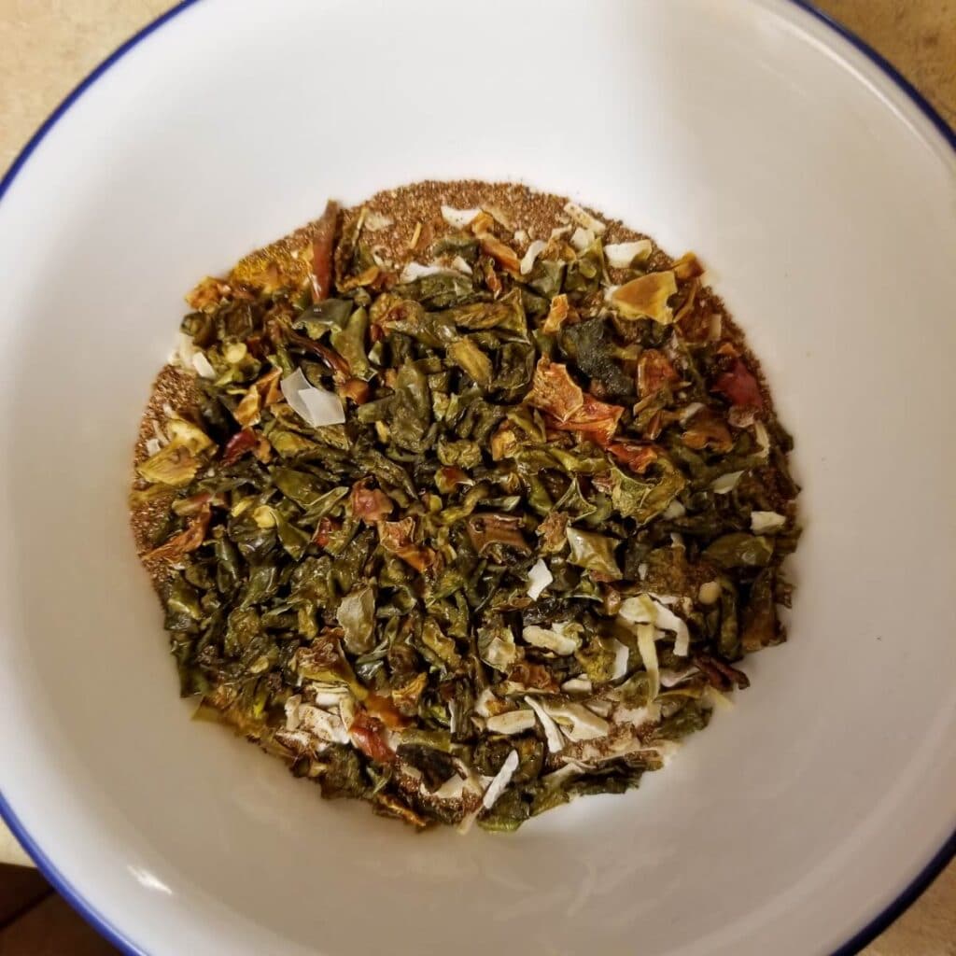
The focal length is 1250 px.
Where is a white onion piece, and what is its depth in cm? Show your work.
Pixel: (649, 657)
Opposite edges: (643, 625), (655, 695)
Span in pixels = √((655 − 643)² + (695 − 625)²) = 71 px
Actual span ≈ 1.1 cm
Depth = focal length × actual span ÷ span in pixels = 1250 × 1.1 ÷ 71 = 19.4 cm
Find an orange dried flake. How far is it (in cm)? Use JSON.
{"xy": [646, 297], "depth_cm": 19.3}
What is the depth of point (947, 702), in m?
0.164
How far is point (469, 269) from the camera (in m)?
0.199
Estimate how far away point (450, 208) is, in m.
0.199
